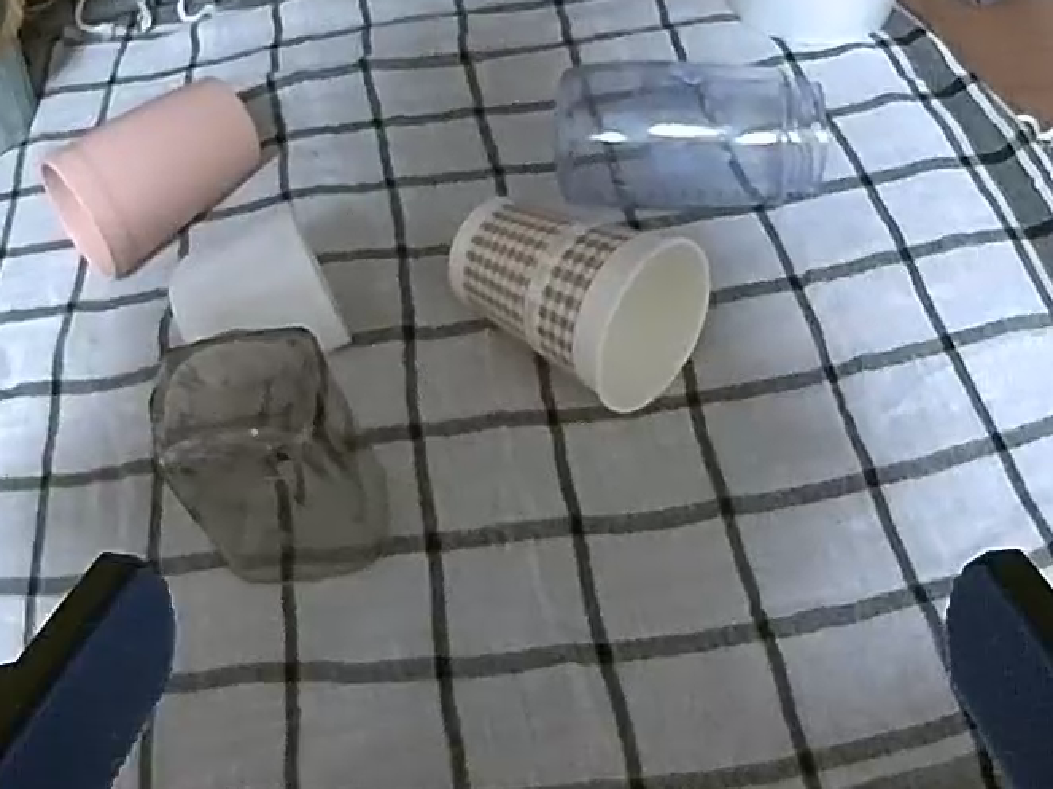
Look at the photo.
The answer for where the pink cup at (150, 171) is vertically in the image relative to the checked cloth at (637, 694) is up.
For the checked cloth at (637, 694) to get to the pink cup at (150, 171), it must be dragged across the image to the left.
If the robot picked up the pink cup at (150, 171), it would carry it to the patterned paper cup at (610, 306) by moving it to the right in the frame.
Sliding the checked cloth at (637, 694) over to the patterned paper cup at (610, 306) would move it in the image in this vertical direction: up.
